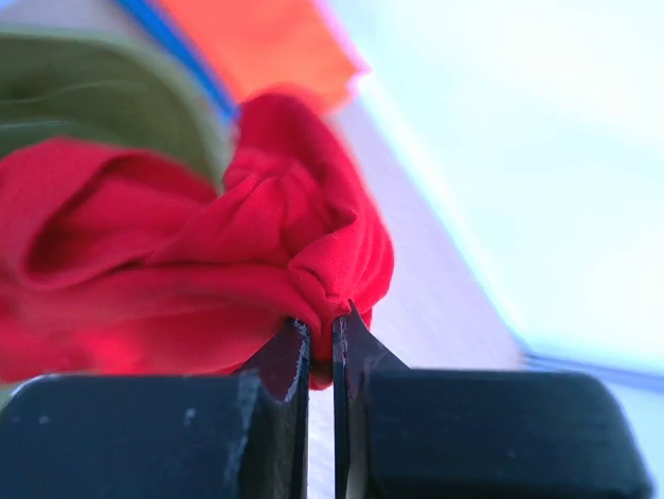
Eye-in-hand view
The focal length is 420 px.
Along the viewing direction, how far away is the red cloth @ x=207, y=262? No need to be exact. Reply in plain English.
The red cloth @ x=207, y=262 appears at a camera distance of 15 centimetres.

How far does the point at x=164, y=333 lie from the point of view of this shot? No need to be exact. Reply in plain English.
Along the camera's viewing axis, the point at x=164, y=333 is 16 centimetres out.

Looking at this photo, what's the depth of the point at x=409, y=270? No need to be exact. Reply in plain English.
The point at x=409, y=270 is at a depth of 71 centimetres.

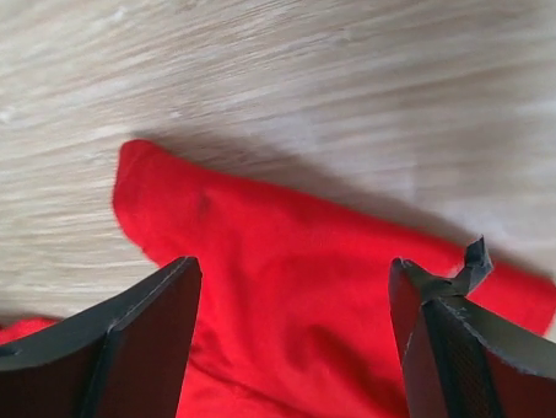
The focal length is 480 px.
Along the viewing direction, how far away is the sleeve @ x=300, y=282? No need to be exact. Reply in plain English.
The sleeve @ x=300, y=282 appears at a camera distance of 20 centimetres.

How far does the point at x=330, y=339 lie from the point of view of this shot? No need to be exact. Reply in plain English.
Along the camera's viewing axis, the point at x=330, y=339 is 21 centimetres out.

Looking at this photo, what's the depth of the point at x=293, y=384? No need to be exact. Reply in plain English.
The point at x=293, y=384 is at a depth of 23 centimetres.

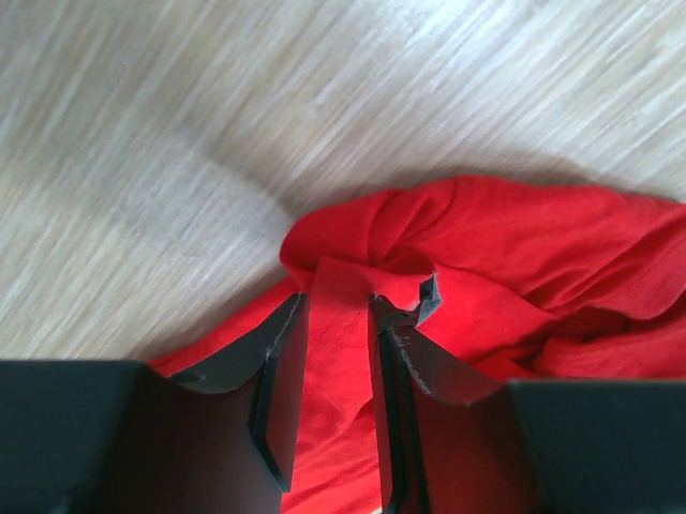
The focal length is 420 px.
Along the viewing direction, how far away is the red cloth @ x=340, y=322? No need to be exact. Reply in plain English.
The red cloth @ x=340, y=322 appears at a camera distance of 17 centimetres.

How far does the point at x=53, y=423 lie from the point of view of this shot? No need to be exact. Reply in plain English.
Along the camera's viewing axis, the point at x=53, y=423 is 3 centimetres out.

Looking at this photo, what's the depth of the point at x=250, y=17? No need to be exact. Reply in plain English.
The point at x=250, y=17 is at a depth of 12 centimetres.

